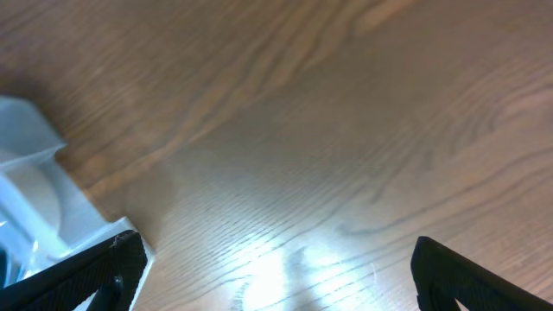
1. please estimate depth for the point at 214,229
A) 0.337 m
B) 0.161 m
A
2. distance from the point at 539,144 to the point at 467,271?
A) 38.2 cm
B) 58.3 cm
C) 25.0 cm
A
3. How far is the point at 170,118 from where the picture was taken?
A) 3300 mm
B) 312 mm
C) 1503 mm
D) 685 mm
B
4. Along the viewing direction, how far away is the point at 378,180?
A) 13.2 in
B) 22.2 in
A
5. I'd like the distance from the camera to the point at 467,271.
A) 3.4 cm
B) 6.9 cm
B
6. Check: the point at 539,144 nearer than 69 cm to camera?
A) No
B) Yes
B
